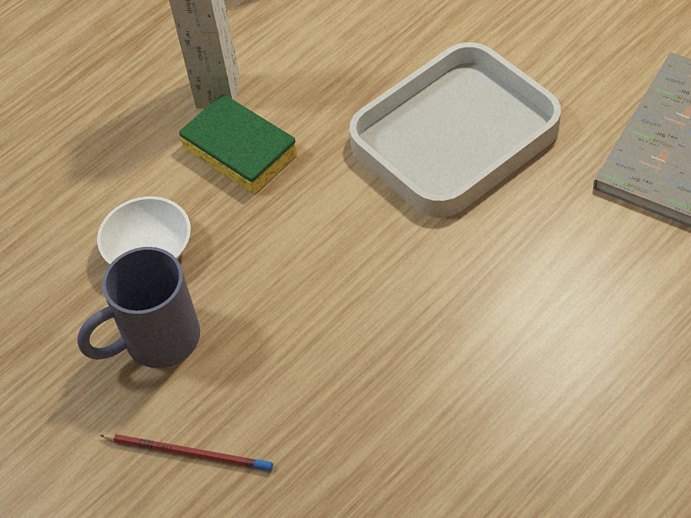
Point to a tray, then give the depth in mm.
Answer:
(454, 129), 1197 mm

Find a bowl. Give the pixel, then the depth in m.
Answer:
(144, 227), 1.152 m

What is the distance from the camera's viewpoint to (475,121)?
1200 millimetres

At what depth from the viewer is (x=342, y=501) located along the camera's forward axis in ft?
3.238

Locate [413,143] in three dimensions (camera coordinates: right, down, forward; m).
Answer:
(0.065, -0.110, 1.190)

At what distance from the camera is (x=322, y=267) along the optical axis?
1.119 meters

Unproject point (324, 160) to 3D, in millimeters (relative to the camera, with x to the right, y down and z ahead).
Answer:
(-20, -95, 1190)

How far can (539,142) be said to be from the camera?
116.5cm

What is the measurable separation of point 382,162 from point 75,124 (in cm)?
31.8

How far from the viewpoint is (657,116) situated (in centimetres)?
117.3

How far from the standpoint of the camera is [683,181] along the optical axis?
1.127 m

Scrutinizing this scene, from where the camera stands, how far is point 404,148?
118.7 cm

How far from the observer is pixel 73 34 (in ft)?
4.307

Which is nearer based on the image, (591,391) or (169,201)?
(591,391)

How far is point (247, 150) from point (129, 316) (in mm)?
239

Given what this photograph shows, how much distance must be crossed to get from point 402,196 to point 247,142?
157 millimetres

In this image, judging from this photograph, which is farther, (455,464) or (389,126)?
(389,126)

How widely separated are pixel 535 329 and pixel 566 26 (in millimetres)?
365

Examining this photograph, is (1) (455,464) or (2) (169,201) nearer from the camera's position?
(1) (455,464)
